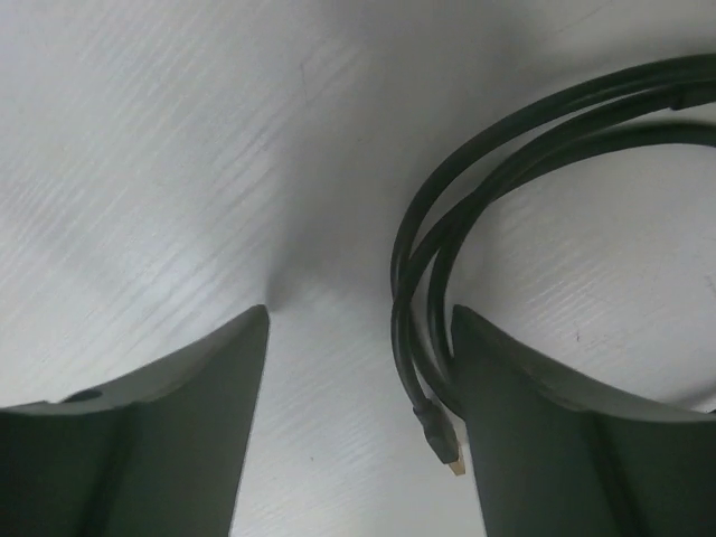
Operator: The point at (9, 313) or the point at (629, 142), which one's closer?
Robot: point at (629, 142)
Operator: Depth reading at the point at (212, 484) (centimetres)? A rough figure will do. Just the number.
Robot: 10
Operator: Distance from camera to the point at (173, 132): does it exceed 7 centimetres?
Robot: yes
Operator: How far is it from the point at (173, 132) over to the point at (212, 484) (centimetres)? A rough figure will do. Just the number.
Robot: 10
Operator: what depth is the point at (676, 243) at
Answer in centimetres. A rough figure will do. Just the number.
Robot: 14
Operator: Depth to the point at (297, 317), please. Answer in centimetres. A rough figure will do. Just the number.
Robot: 16
